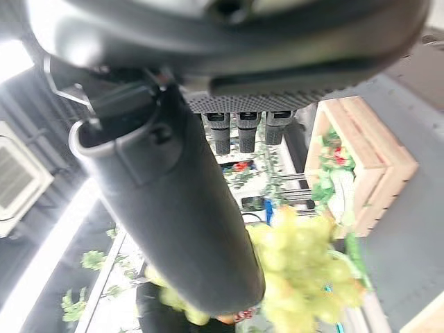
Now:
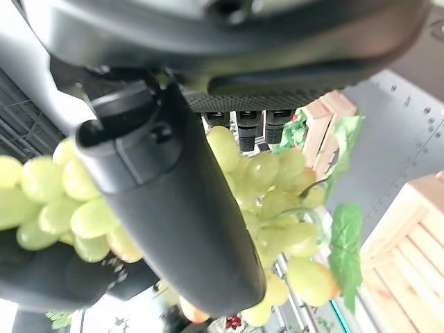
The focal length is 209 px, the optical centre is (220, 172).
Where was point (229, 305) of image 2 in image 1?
on the gripper
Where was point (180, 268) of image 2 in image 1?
on the gripper
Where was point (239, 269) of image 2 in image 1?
on the gripper
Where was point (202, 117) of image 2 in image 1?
on the gripper
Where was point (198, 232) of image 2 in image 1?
on the gripper
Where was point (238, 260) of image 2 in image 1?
on the gripper
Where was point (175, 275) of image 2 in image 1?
on the gripper
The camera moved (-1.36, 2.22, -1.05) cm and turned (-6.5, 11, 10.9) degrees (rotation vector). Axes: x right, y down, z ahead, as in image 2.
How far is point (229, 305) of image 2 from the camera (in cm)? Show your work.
Match in image 1: it moves with the camera, so can't triangulate
Estimated depth ≈ 8.0 cm
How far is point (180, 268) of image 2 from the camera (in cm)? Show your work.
Match in image 1: it moves with the camera, so can't triangulate
Estimated depth ≈ 6.7 cm
